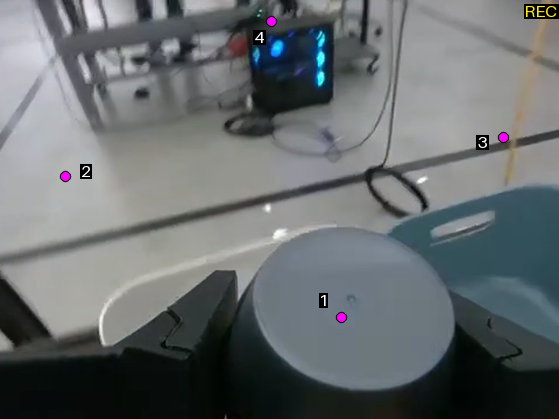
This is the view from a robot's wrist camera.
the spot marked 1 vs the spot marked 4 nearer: spot marked 1
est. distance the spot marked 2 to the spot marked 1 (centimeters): 221
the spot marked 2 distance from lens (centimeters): 196
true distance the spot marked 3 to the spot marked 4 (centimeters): 137
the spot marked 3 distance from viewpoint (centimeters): 189
